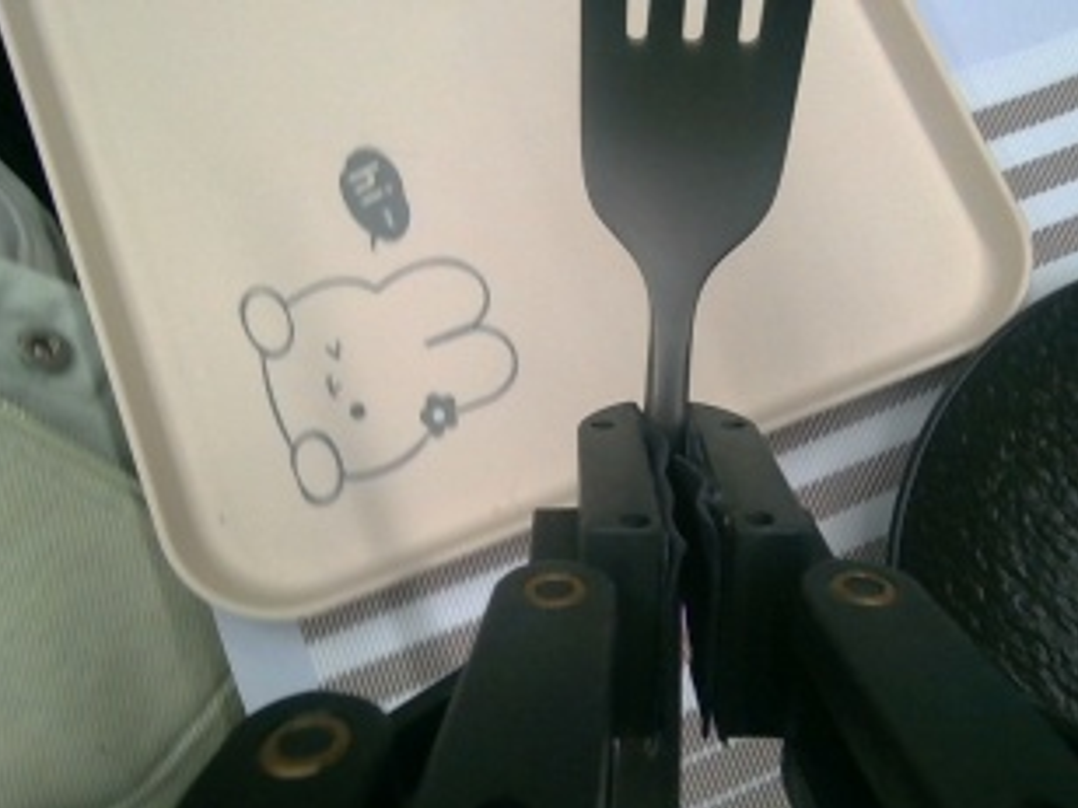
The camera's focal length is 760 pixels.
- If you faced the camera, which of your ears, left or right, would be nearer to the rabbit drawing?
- right
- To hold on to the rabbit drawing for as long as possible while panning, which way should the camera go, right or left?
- left
